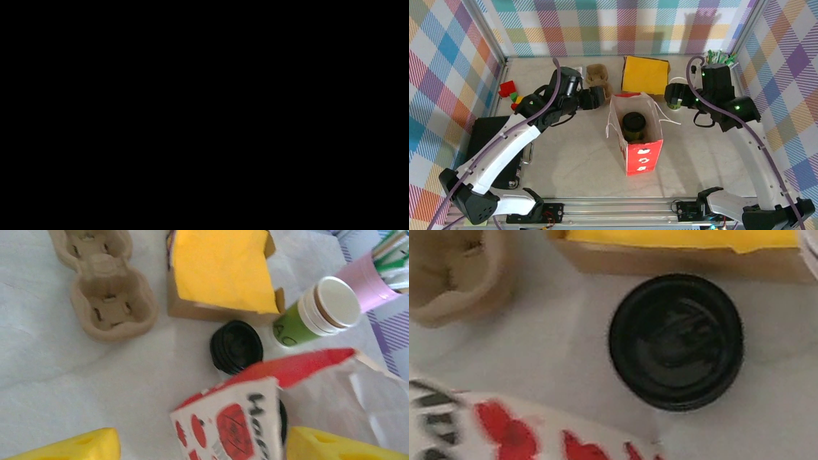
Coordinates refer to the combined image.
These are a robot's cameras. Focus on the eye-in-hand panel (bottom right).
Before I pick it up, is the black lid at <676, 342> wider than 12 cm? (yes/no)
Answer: No.
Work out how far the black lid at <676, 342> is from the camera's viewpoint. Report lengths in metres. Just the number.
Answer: 0.39
